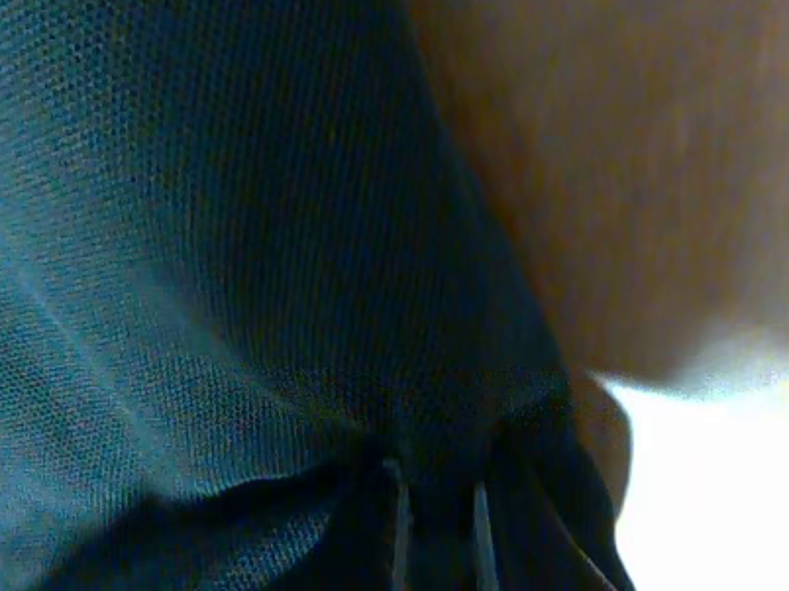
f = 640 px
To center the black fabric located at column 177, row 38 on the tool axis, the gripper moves 3.1 cm left and 6.1 cm up.
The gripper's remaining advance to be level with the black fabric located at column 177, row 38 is 0.6 cm.
